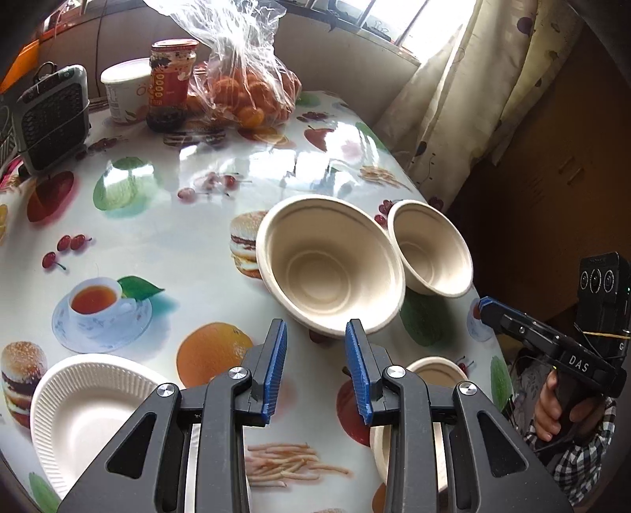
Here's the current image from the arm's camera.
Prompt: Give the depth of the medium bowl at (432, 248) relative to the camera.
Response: Approx. 30.0 cm.

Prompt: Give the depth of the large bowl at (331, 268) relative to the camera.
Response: Approx. 23.9 cm.

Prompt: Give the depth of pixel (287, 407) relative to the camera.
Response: Approx. 16.5 cm.

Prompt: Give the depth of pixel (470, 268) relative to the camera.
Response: Approx. 25.6 cm.

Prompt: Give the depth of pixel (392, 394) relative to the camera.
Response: Approx. 6.9 cm.

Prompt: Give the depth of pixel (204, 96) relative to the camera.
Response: Approx. 27.0 cm.

